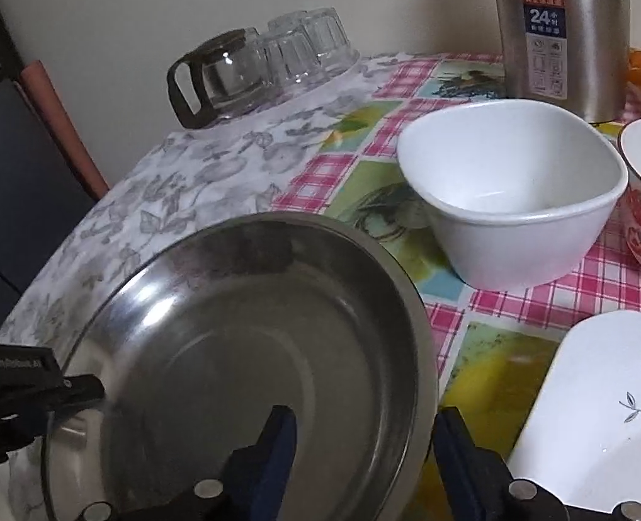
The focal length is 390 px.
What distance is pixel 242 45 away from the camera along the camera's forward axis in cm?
45.3

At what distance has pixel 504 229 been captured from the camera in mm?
139

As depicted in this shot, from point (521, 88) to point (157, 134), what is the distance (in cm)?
93.8

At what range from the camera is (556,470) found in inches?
4.13

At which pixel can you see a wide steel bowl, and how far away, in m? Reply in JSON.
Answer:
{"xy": [254, 348], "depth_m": 0.202}

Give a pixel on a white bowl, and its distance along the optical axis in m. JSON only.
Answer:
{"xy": [510, 190], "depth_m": 0.224}

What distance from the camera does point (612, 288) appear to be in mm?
162

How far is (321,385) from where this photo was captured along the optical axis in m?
0.173

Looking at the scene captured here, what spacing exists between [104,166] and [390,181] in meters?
1.342

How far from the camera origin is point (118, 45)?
30.16 inches

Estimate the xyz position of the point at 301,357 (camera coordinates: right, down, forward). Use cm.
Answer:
(-1.0, 4.8, 18.8)

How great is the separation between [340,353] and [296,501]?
7.2cm

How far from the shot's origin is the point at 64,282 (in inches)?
14.40

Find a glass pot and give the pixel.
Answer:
[221, 77]

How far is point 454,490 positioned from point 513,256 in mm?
109

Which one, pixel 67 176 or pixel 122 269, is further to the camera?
pixel 67 176

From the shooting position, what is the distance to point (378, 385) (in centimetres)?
16.0

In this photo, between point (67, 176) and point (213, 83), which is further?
point (67, 176)

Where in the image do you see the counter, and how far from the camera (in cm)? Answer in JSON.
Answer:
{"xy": [505, 303], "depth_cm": 17.9}

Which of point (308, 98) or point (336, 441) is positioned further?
point (308, 98)

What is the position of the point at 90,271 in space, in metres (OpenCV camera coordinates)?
(-0.241, 0.003, 0.353)
